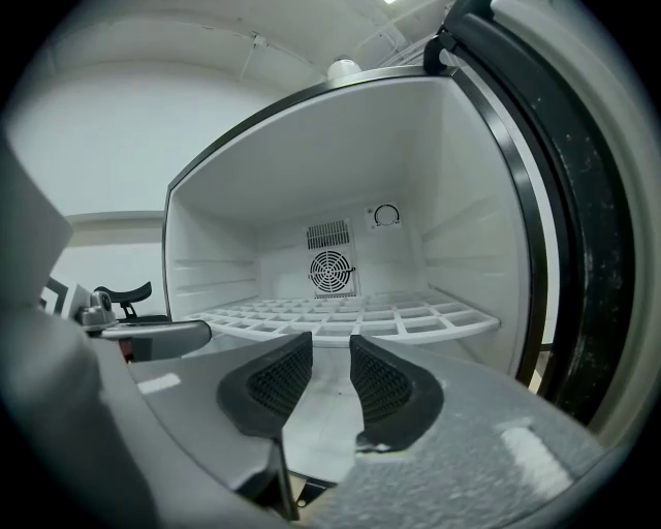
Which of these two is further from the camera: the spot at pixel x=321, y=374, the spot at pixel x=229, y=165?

The spot at pixel x=321, y=374

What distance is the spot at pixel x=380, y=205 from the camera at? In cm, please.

27.6 cm

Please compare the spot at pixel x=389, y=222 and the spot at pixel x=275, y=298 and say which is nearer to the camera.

The spot at pixel x=389, y=222

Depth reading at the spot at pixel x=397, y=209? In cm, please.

26.7 cm

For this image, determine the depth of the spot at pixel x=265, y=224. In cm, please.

34.8 cm

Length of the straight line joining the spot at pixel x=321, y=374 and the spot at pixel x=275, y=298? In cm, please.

20.5 cm

